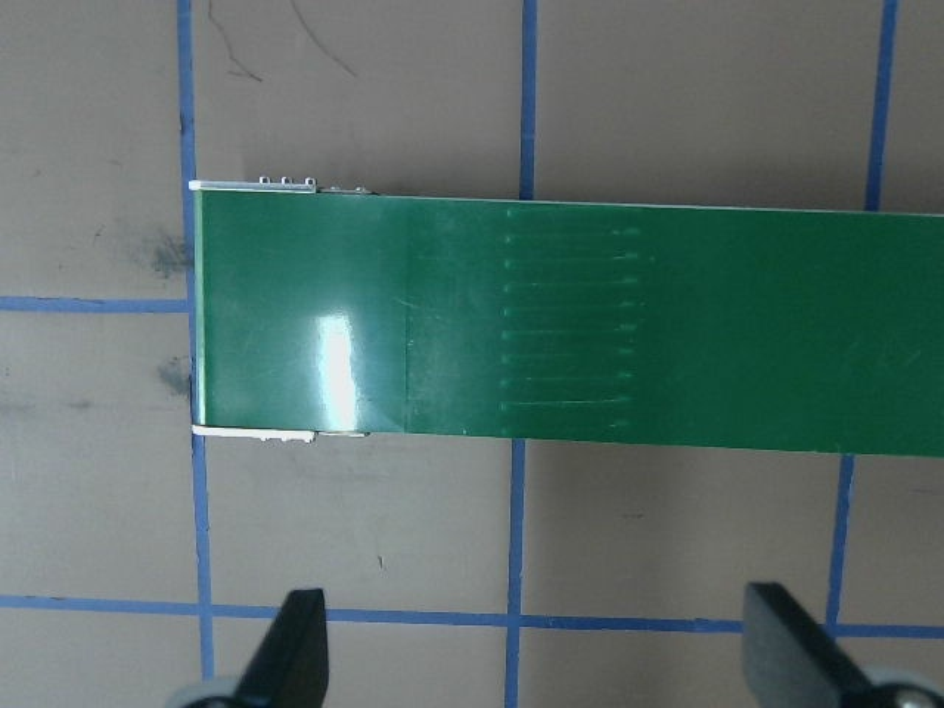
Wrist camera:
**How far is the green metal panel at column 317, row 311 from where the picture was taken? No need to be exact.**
about 430 millimeters

